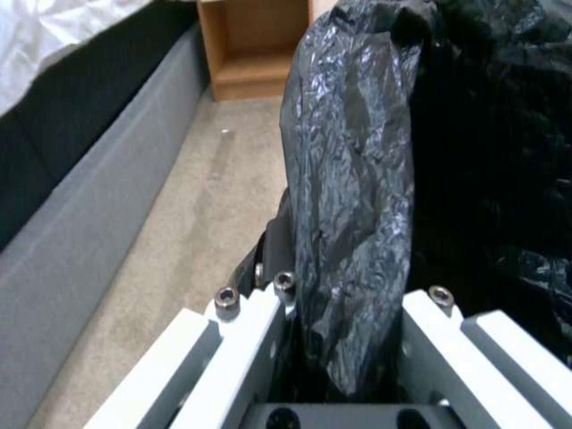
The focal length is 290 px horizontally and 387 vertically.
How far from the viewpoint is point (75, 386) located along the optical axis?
1.624 ft

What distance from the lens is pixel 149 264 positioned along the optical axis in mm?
654

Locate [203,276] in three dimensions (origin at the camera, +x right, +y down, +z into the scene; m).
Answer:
(-0.177, 0.098, 0.622)

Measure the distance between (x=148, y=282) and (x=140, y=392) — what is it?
0.618m

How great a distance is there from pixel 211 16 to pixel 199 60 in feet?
0.424

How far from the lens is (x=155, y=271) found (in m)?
0.642

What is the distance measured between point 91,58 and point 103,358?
0.464 m

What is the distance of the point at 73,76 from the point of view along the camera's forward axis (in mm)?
572

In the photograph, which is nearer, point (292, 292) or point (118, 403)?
point (118, 403)

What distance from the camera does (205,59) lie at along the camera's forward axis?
46.85 inches

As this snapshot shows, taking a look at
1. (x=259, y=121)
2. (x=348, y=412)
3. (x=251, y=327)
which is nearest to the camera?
(x=348, y=412)

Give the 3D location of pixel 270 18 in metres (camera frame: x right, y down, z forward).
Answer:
(-0.070, -0.638, 1.253)

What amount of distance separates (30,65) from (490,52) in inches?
22.69

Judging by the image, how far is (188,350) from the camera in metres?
0.080

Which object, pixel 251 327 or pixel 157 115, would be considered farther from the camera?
pixel 157 115

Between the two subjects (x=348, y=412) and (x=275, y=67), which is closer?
(x=348, y=412)

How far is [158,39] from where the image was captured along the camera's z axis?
89.6cm

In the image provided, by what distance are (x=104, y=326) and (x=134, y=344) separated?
0.262 ft

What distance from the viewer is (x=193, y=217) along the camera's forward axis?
742mm

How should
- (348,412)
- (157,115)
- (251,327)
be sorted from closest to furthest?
(348,412)
(251,327)
(157,115)

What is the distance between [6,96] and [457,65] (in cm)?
53.6

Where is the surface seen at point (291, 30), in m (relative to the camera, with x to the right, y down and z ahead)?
(0.023, -0.605, 1.270)

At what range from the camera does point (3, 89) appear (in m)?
0.390
